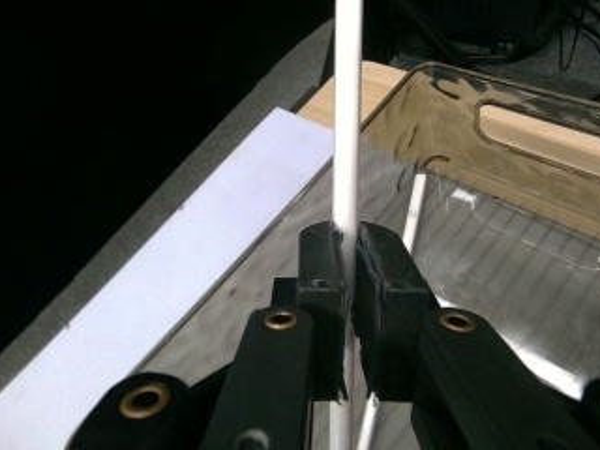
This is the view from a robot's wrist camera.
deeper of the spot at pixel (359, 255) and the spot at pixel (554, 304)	the spot at pixel (554, 304)
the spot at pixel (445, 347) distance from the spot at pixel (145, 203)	130.1cm
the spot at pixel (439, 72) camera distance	22.1cm
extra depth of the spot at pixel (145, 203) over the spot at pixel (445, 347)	119.7cm
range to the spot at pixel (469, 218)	24.7cm
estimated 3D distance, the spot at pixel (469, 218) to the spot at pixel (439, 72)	8.8cm
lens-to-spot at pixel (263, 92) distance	134.4cm
